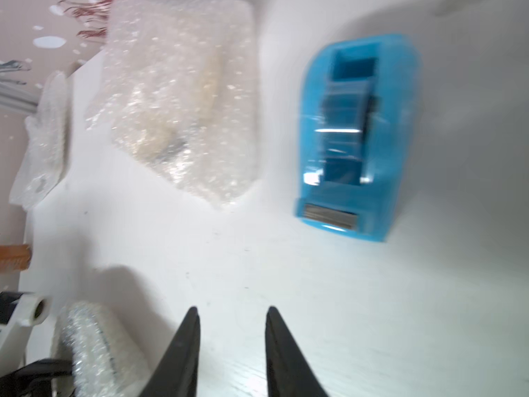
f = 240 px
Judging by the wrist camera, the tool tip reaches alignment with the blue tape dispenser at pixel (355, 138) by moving up.
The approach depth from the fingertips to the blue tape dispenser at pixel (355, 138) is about 2.0 inches.
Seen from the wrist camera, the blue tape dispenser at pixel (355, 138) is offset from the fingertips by 2.3 inches right.
